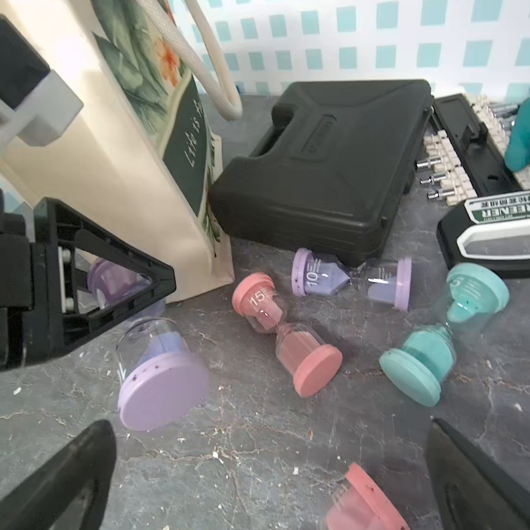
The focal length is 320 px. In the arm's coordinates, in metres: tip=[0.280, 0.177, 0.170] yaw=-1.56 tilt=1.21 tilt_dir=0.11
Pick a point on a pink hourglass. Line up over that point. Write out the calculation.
Pink hourglass: at (364, 515)
Spot straight below the gripper: (326, 509)
Gap right in the image: about 0.022 m
Gap up in the image: about -0.003 m
Image right, in the arm's axes = (cos(yaw), sin(yaw)) = (cos(-1.56), sin(-1.56)) = (0.011, -1.000)
Image up, in the arm's axes = (-sin(yaw), cos(yaw)) = (1.000, 0.011)
Move = gap right * image right + gap up * image up = 0.022 * (0.011, -1.000) + (-0.003) * (1.000, 0.011) = (-0.003, -0.022) m
Goal = tip + move = (0.280, 0.177) + (-0.003, -0.022) = (0.277, 0.155) m
Length of the move = sqrt((-0.003)^2 + (-0.022)^2) = 0.022 m
Already lined up (within 0.02 m)? 0.022 >= 0.02, so no
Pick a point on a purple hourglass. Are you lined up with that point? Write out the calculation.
Purple hourglass: at (164, 393)
Spot straight below the gripper: (326, 509)
Gap right in the image: about -0.062 m
Gap up in the image: about 0.033 m
Image right, in the arm's axes = (cos(yaw), sin(yaw)) = (cos(-1.56), sin(-1.56)) = (0.011, -1.000)
Image up, in the arm's axes = (-sin(yaw), cos(yaw)) = (1.000, 0.011)
Move = gap right * image right + gap up * image up = -0.062 * (0.011, -1.000) + 0.033 * (1.000, 0.011) = (0.032, 0.062) m
Goal = tip + move = (0.280, 0.177) + (0.032, 0.062) = (0.312, 0.239) m
Length of the move = sqrt(0.032^2 + 0.062^2) = 0.070 m
Lined up (within 0.02 m)? 0.070 >= 0.02, so no
